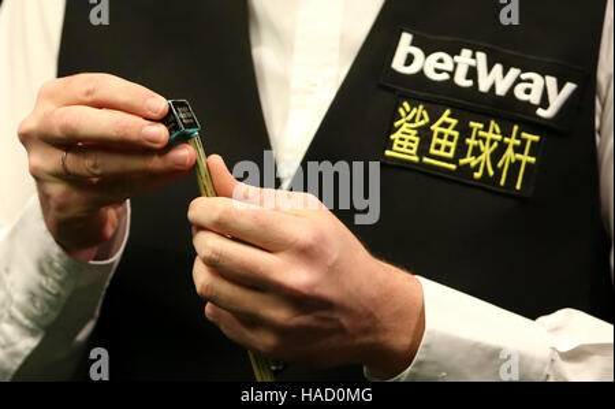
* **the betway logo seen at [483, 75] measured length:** 9.0 cm
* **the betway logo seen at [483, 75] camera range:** 59.9 cm
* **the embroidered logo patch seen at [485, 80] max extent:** 9.8 cm
